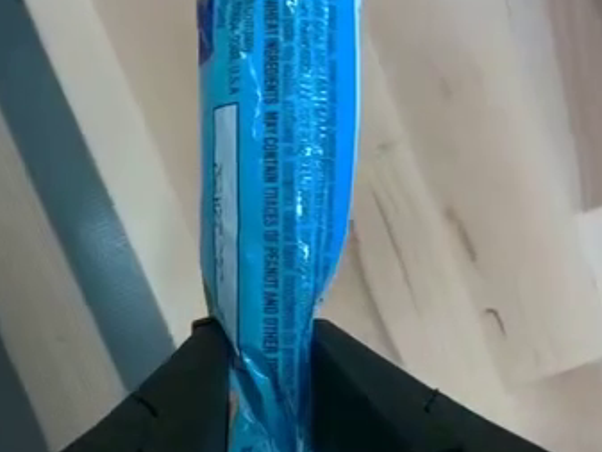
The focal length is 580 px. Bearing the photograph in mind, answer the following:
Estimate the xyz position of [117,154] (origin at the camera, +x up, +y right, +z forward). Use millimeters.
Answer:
(27, -70, 215)

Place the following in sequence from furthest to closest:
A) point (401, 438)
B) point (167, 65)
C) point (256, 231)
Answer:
point (167, 65), point (256, 231), point (401, 438)

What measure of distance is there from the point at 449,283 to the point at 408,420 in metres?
0.16

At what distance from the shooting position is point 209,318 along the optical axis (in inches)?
3.99

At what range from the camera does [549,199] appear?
225 mm

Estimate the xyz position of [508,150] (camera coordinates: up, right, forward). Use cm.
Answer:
(2.7, 7.3, 22.2)

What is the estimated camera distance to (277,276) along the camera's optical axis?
0.308 feet

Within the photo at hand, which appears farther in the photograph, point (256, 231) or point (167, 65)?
point (167, 65)

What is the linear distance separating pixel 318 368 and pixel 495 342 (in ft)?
0.51

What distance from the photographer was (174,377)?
0.251ft

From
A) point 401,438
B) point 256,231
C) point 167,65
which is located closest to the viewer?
point 401,438

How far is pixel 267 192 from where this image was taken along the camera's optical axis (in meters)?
0.10

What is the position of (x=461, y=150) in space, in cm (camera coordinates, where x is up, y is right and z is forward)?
(2.7, 5.7, 22.2)

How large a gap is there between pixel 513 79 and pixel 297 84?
0.476 feet

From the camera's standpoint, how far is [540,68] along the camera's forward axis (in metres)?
0.22

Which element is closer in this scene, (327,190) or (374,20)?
(327,190)

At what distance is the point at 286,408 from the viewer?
0.10 metres

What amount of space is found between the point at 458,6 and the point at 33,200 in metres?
0.17

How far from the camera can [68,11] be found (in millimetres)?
209

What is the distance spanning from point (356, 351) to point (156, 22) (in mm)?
164

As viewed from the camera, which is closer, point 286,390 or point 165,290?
point 286,390

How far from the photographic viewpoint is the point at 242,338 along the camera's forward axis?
94 millimetres

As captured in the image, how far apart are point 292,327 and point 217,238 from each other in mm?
20
